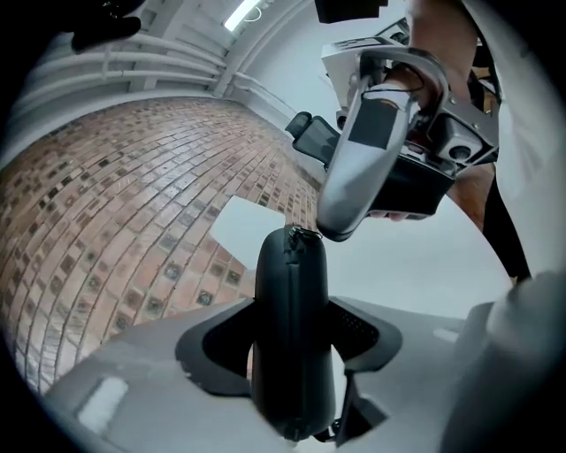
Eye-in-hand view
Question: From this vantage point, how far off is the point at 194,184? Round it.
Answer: 50 cm

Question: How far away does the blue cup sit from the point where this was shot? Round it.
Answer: blue cup not visible

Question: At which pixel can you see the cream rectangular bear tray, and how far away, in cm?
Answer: not found

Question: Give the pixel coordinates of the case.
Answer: 291,284

